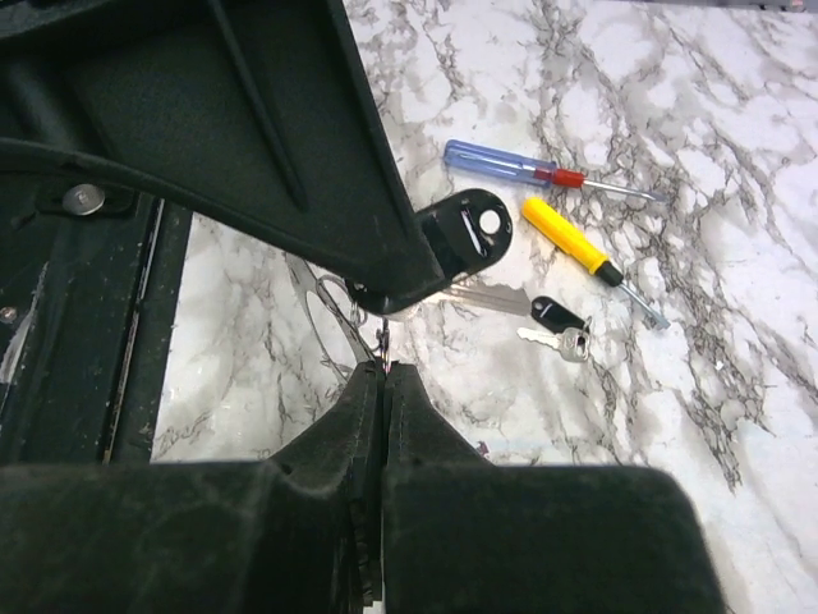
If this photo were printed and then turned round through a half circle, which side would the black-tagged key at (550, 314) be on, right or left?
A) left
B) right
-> A
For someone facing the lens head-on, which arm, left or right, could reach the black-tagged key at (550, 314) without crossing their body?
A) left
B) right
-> A
